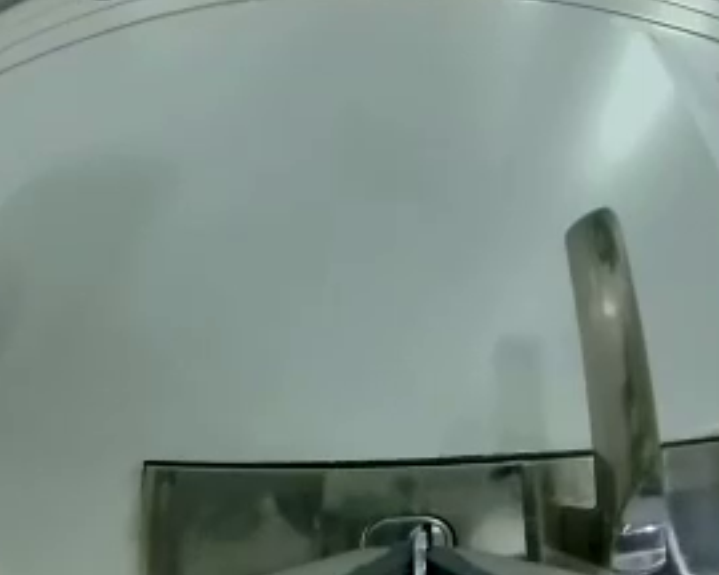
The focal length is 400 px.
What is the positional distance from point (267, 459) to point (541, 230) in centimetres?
19.7

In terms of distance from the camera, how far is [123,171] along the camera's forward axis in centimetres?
28.4

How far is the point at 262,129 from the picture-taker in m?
0.285

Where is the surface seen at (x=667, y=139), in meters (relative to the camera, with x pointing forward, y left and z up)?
(0.259, -0.233, 0.126)

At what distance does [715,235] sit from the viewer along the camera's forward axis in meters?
0.215

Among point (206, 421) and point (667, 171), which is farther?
point (667, 171)

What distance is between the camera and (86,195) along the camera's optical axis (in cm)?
27.8

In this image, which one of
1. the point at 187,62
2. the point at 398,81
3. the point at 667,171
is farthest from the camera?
the point at 187,62

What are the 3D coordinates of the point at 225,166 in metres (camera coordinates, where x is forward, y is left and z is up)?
(0.272, 0.091, 0.082)

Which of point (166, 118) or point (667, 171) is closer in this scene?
point (667, 171)

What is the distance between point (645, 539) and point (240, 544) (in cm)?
16.4

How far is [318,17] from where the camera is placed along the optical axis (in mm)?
358

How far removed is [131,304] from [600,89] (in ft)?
1.232

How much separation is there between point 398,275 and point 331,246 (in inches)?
1.66

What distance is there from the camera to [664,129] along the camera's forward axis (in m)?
0.264

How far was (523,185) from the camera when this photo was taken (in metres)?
0.242

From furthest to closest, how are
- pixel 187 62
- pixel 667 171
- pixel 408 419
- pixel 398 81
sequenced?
pixel 187 62 → pixel 398 81 → pixel 667 171 → pixel 408 419

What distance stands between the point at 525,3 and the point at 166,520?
20.21 inches

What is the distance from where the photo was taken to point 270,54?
333mm

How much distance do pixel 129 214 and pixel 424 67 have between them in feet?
0.789

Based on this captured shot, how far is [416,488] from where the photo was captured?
0.521ft

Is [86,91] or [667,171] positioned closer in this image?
[667,171]

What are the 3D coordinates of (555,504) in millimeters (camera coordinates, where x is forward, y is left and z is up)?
(147, -85, -95)
